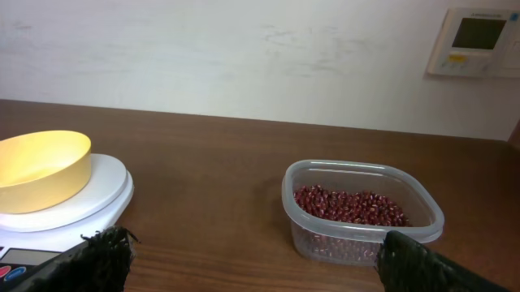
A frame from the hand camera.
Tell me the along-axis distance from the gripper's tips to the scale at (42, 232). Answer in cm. about 13.7 centimeters
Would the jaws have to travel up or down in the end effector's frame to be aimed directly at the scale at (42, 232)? down
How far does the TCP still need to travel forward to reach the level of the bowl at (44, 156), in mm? about 229 millimeters
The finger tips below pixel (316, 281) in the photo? no
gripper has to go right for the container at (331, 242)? yes
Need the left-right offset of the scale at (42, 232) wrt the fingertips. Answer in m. left 0.226 meters
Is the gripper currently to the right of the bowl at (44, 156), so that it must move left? yes
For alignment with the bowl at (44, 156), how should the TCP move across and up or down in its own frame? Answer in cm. left 27.9 centimeters; down 8.4 centimeters
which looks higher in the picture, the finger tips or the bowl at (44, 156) the bowl at (44, 156)
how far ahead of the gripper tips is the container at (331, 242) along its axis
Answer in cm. about 13.0 centimeters
